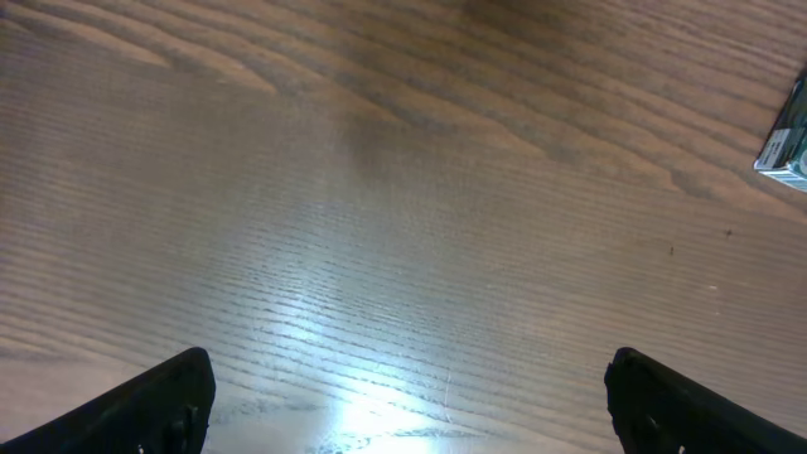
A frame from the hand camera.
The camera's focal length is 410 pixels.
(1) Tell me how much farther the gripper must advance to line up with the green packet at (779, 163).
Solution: Around 16.2 cm
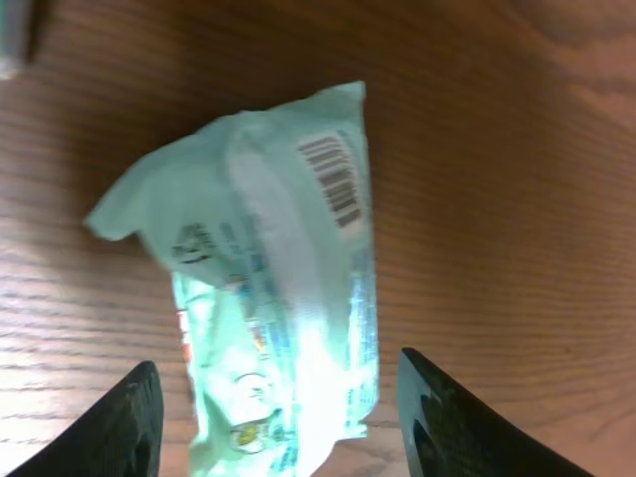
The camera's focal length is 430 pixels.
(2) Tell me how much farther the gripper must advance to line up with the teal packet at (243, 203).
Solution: Around 1.7 cm
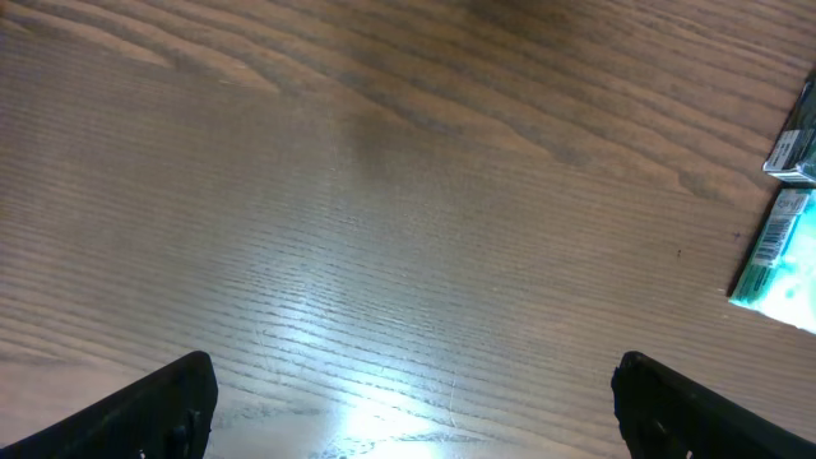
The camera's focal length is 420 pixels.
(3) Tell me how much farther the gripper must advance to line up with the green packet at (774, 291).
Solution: Around 12.5 cm
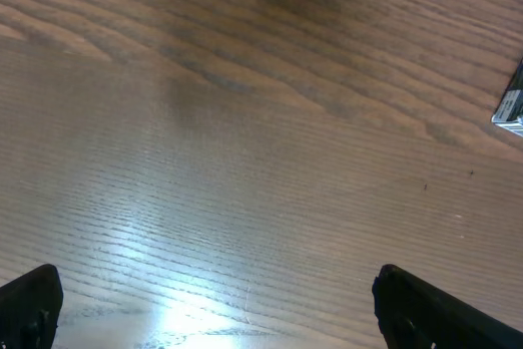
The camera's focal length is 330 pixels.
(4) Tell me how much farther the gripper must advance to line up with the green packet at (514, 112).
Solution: Around 16.3 cm
